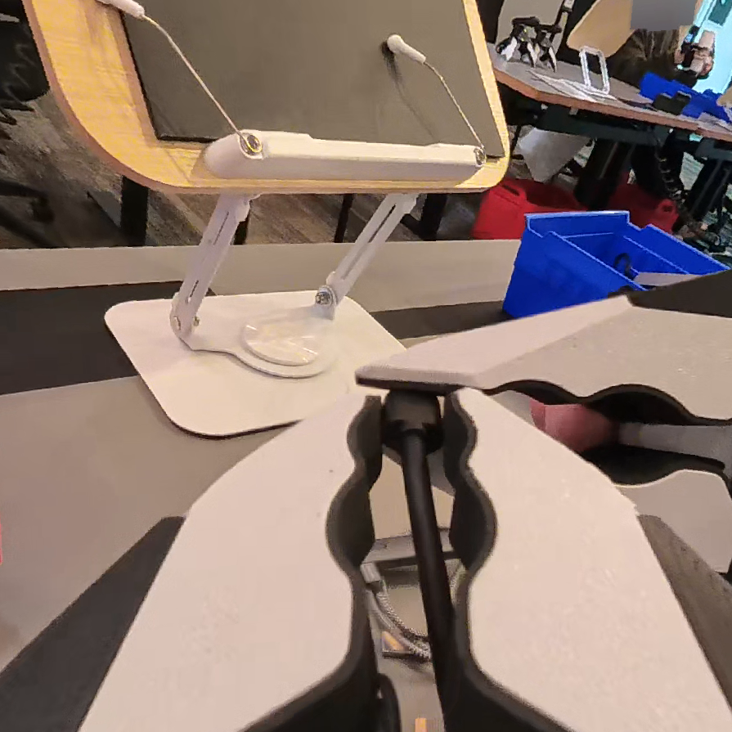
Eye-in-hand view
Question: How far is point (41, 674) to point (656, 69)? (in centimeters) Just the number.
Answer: 394.5

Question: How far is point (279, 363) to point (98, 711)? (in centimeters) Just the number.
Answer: 44.7

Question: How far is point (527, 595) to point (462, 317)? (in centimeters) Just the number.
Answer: 62.0

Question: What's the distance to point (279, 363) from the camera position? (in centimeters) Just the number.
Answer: 51.0

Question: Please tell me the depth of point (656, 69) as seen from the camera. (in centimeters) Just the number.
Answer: 340.5

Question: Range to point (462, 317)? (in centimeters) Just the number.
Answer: 68.6

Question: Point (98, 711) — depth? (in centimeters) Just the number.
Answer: 6.5

